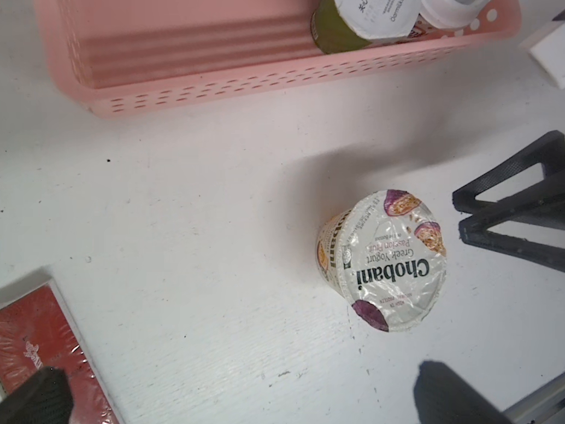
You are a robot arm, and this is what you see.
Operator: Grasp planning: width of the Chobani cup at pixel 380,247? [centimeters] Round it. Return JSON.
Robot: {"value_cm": 8}
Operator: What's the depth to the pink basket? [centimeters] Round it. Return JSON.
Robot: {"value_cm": 29}
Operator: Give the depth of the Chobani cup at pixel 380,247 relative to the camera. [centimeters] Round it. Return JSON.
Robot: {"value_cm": 24}
